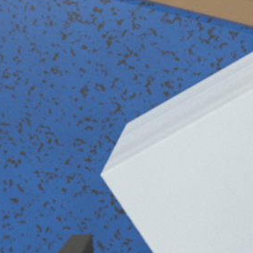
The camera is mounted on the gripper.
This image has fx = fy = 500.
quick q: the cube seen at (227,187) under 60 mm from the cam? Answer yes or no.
no
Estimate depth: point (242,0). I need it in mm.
783 mm
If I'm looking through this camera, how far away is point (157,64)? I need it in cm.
19.7 cm
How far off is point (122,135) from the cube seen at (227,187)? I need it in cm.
5.3 cm
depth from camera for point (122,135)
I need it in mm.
186 mm
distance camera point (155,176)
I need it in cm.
14.7 cm
